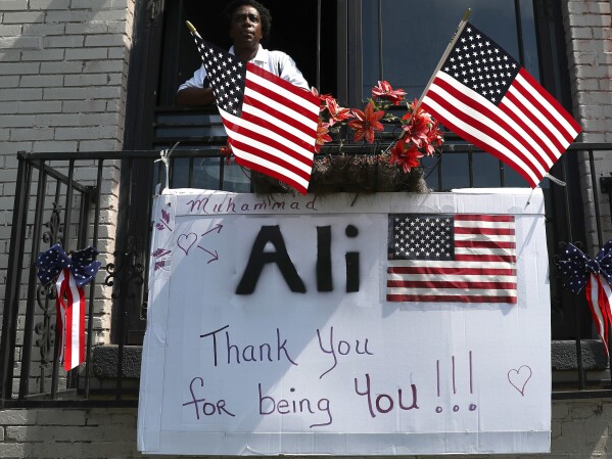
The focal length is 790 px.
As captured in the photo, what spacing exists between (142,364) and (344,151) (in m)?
1.53

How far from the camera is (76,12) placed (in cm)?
494

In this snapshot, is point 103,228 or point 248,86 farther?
point 103,228

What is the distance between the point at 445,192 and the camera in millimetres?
3818

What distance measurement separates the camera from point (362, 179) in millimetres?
3760

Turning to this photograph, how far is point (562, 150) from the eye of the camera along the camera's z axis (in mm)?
3700

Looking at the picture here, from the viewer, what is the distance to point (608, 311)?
3701 mm

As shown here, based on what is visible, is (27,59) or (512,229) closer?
(512,229)

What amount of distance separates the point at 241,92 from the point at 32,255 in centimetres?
132

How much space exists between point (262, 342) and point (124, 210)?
4.65 feet

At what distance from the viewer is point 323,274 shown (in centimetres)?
376

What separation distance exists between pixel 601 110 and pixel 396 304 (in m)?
1.87

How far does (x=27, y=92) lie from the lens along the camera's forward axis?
4.81 meters

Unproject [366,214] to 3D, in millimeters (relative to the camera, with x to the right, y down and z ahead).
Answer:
(292, -74, 3809)

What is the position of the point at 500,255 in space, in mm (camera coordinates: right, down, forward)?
(932, 123, 3748)

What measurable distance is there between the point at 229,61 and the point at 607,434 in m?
2.70

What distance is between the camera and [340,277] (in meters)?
3.75

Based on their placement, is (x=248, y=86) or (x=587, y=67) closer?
(x=248, y=86)

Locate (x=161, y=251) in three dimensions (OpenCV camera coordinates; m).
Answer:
(-0.69, 0.11, 3.85)

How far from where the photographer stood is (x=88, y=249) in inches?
156

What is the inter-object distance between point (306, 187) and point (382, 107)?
65 centimetres
